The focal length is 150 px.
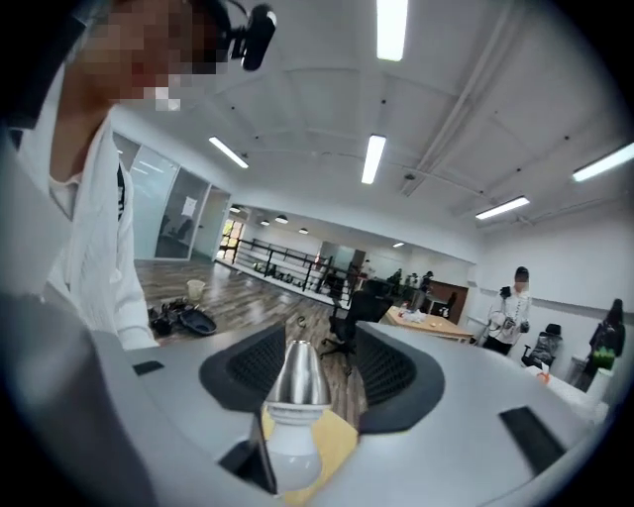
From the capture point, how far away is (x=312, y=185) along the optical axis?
429.3cm

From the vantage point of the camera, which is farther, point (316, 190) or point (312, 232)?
point (312, 232)

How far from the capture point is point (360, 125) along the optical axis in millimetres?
2281

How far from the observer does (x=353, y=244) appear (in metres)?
5.297

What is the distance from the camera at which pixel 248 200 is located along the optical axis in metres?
4.788

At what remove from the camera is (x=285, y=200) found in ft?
14.633

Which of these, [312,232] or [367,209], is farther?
[312,232]

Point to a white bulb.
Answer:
(294, 451)

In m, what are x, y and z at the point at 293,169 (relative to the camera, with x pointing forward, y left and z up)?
(4.432, 0.779, 2.533)

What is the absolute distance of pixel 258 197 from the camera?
15.424 ft

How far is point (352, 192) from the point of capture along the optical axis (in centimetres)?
403.5

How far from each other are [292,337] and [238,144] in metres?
5.214

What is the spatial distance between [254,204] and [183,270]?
2.950 metres

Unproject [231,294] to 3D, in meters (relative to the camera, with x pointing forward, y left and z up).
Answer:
(2.699, 1.749, -0.927)

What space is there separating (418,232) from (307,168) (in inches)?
147.57

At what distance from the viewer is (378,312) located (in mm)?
1497

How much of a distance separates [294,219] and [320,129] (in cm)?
348.7
